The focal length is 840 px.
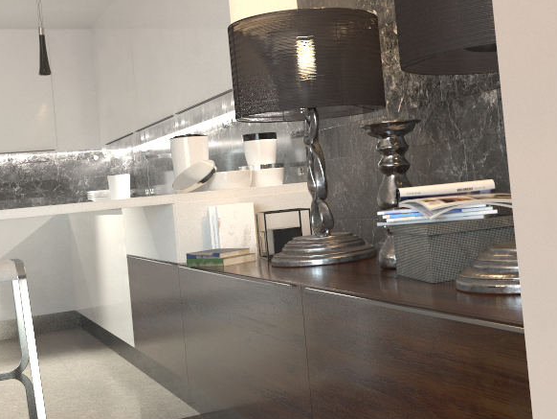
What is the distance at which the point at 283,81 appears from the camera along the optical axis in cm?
303

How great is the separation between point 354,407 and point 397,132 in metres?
0.91

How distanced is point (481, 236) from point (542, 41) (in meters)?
1.32

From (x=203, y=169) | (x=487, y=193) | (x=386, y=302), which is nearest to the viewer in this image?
(x=386, y=302)

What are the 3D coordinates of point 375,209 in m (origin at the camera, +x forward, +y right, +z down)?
(3.58, 0.42, 0.00)

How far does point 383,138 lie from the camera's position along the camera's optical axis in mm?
2763

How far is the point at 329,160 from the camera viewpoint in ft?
13.0

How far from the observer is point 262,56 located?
3062 millimetres

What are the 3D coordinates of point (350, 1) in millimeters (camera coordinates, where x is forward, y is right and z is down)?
(3605, 313, -902)

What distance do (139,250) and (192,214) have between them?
2.69ft

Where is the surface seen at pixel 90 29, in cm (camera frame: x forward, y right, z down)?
(742, -161, -156)

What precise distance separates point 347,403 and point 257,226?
4.99 feet

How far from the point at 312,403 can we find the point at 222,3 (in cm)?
224

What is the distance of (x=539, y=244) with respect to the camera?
3.58 ft

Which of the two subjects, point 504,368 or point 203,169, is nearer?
point 504,368

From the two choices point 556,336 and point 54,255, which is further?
point 54,255

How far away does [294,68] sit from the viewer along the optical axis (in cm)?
302

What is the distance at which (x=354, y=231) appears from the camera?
3788mm

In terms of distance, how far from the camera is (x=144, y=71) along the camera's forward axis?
225 inches

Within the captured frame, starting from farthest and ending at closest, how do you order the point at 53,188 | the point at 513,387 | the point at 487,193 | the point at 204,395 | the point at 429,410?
the point at 53,188
the point at 204,395
the point at 487,193
the point at 429,410
the point at 513,387

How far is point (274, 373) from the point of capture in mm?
2863

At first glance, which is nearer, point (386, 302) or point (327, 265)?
point (386, 302)

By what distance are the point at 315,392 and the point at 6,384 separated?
3.11m
